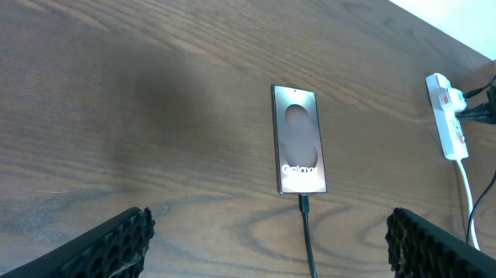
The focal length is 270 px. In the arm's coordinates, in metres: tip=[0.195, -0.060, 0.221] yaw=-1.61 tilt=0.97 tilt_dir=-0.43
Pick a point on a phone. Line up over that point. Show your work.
Phone: at (295, 114)
Going straight down, the gripper lands at: (160, 236)
Gap right in the image: about 0.163 m
Gap up in the image: about 0.176 m
Image right, in the arm's axes = (cos(yaw), sin(yaw)) = (cos(-1.61), sin(-1.61)) = (-0.039, -0.999)
Image up, in the arm's axes = (-sin(yaw), cos(yaw)) = (0.999, -0.039)
Move = gap right * image right + gap up * image up = 0.163 * (-0.039, -0.999) + 0.176 * (0.999, -0.039) = (0.169, -0.170) m
Target = tip + move = (0.195, -0.060) + (0.169, -0.170) = (0.364, -0.230) m
Length of the move = sqrt(0.169^2 + (-0.170)^2) = 0.240 m
Lined up before moving (within 0.02 m)? 0.240 >= 0.02, so no
